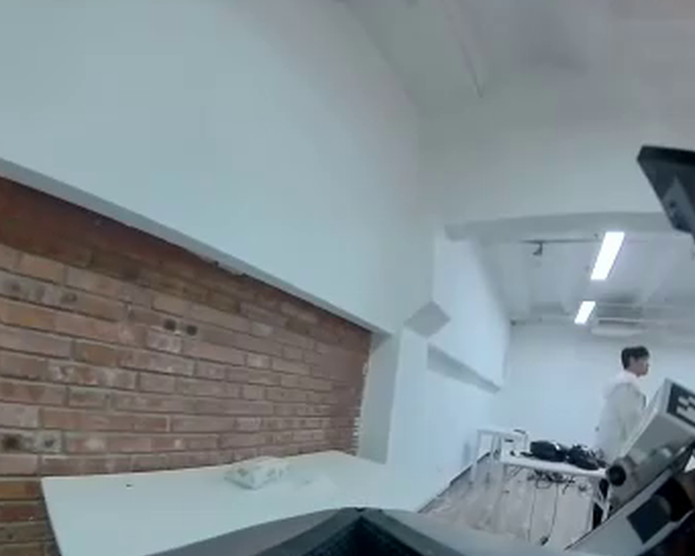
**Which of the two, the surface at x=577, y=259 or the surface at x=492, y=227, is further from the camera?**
surface at x=577, y=259

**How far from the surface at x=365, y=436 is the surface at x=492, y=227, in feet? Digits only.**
4.6

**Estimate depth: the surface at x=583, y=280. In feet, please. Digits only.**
12.4

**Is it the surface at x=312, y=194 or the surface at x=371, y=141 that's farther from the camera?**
surface at x=371, y=141

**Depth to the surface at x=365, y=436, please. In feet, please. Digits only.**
4.8

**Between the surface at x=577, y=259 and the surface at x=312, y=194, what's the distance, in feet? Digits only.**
12.1

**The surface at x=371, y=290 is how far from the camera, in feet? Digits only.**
4.8

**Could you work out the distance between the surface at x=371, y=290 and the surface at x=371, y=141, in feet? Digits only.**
2.6

